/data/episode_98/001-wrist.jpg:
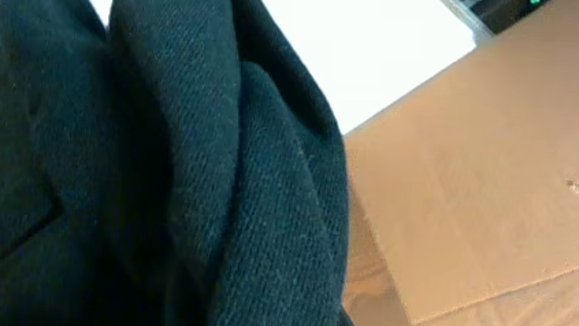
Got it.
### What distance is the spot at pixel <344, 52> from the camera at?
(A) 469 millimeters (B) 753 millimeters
(B)

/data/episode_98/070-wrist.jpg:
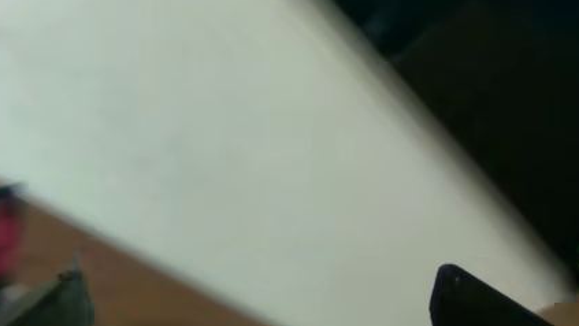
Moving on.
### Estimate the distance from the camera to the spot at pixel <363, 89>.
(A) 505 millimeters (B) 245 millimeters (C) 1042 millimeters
(A)

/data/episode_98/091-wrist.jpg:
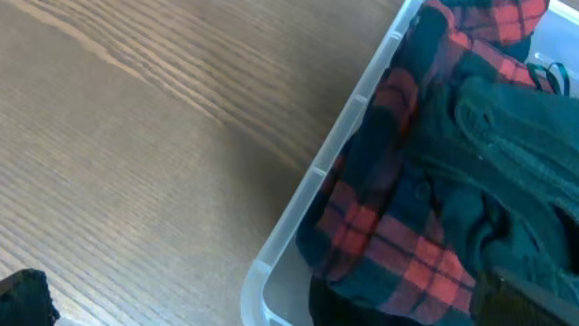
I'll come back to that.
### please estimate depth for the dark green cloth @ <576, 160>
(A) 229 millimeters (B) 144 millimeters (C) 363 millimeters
(A)

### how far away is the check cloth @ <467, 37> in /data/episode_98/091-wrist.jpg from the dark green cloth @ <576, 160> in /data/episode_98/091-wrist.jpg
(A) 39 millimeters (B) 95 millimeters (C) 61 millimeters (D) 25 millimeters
(B)

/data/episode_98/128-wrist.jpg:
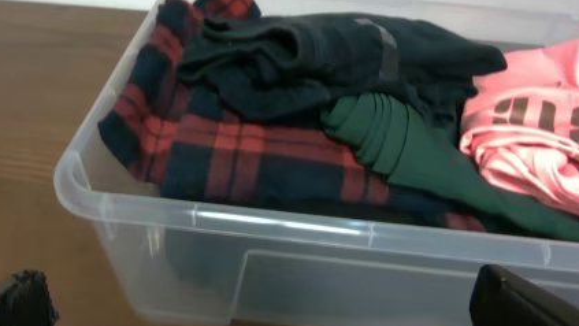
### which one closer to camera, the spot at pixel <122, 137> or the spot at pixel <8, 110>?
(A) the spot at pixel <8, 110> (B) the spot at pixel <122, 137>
(B)

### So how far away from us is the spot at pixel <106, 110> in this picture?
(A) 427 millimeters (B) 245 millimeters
(B)

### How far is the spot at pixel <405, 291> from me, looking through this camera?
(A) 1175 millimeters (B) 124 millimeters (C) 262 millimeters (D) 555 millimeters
(C)

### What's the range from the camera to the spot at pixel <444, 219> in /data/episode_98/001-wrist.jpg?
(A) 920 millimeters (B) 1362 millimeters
(A)

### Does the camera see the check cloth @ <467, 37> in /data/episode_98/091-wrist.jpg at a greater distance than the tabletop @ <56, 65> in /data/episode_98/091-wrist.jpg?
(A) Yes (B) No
(B)

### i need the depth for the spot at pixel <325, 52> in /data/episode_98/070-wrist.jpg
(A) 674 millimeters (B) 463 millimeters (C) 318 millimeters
(B)

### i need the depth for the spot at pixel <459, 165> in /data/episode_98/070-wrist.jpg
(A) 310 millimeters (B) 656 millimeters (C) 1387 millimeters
(B)

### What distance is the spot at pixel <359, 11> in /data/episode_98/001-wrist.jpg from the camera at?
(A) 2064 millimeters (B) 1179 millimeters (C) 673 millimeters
(C)

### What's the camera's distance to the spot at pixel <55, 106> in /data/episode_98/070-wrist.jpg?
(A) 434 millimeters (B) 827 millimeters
(A)

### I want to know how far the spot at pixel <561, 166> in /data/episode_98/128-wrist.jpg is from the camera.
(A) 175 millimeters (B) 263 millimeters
(B)

